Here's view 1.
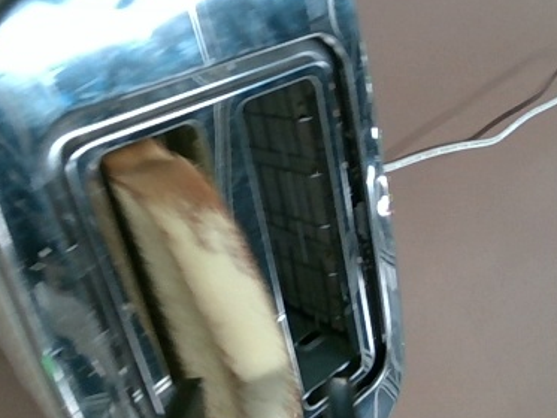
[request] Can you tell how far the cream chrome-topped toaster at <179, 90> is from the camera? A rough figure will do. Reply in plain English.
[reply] Looks like 7 inches.
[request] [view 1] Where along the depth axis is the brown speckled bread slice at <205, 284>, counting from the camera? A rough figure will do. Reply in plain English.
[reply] It's about 6 inches away.
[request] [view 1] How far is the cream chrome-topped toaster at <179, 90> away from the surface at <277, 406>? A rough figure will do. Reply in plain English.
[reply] Looks like 4 inches.
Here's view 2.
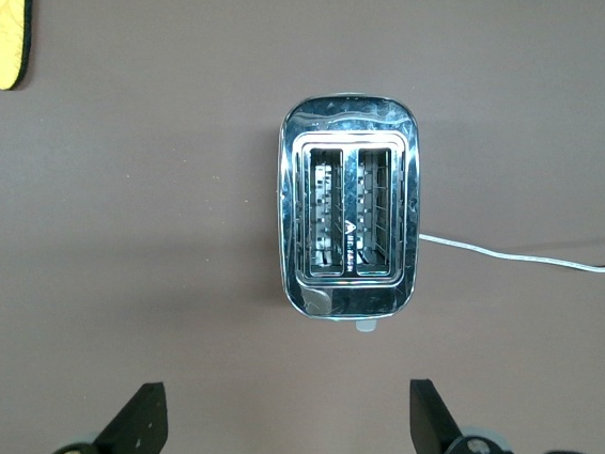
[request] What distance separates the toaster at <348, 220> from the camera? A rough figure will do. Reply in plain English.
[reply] I'd estimate 18 inches.
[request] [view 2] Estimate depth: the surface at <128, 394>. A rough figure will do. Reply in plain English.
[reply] About 27 inches.
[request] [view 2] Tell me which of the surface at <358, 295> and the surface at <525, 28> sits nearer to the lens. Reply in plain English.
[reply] Should be the surface at <358, 295>.
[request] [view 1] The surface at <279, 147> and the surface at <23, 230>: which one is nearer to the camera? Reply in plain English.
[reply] Pretty sure it's the surface at <23, 230>.
